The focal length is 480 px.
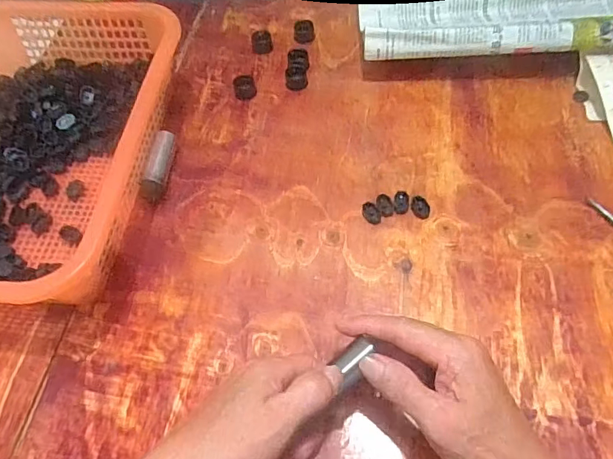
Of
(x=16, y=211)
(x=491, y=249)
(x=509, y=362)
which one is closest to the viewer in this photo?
(x=509, y=362)

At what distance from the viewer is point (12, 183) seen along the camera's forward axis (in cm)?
48.6

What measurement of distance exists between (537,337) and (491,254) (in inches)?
3.09

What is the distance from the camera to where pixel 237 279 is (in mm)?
426

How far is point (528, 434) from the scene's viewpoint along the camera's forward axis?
291mm

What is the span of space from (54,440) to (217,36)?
481 mm

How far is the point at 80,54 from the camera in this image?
546 mm

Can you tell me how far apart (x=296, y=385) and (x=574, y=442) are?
20.9 cm

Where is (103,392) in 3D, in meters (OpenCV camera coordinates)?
(-0.163, 0.131, 0.383)

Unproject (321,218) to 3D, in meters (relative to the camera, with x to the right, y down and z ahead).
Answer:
(0.015, -0.011, 0.452)

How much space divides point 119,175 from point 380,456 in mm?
295

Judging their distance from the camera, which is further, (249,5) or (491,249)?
(249,5)

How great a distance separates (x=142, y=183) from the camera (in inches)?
18.55

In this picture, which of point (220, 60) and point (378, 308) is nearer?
point (378, 308)

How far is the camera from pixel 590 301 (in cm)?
39.0

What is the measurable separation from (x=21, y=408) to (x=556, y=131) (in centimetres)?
55.1

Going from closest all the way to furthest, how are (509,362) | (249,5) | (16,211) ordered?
(509,362) → (16,211) → (249,5)

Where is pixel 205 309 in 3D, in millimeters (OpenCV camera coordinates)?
(-88, 70, 414)

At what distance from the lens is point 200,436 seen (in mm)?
272

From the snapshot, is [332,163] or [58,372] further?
[332,163]

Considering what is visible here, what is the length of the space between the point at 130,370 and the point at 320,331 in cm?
15.9

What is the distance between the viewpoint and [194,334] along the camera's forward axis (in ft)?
1.321

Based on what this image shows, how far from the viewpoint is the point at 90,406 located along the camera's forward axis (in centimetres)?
37.8
